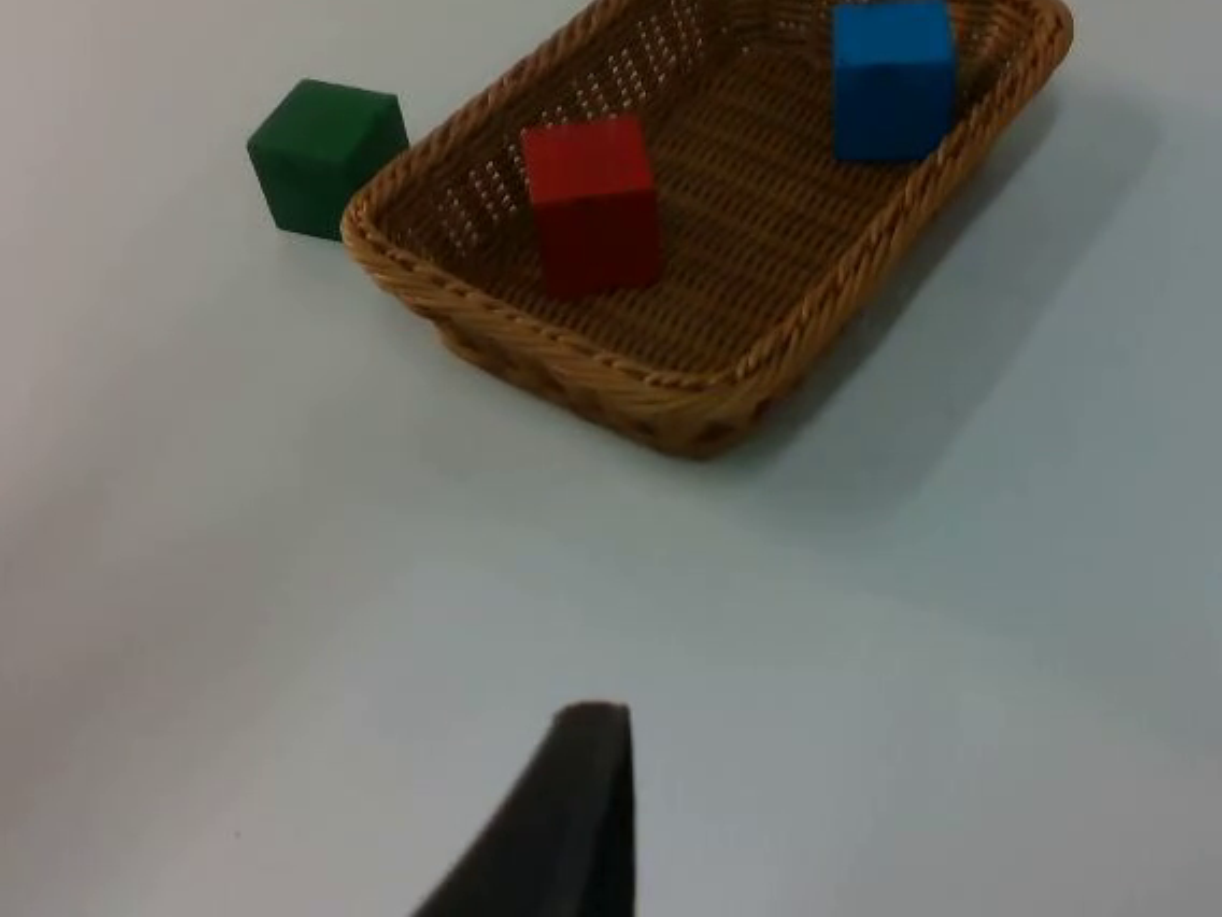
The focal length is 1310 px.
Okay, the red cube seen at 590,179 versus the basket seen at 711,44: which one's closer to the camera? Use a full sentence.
In this photo, of the red cube seen at 590,179 and the basket seen at 711,44, the one closer to the camera is the red cube.
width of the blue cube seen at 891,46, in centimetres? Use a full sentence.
Side to side, the width of the blue cube seen at 891,46 is about 5.1 cm.
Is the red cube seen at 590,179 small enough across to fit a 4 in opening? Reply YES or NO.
YES
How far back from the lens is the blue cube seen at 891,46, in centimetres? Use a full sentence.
In camera coordinates, the blue cube seen at 891,46 has a depth of 56.3 cm.
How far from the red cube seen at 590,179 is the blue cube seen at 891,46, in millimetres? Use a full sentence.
The blue cube seen at 891,46 and the red cube seen at 590,179 sit about 149 mm from each other.
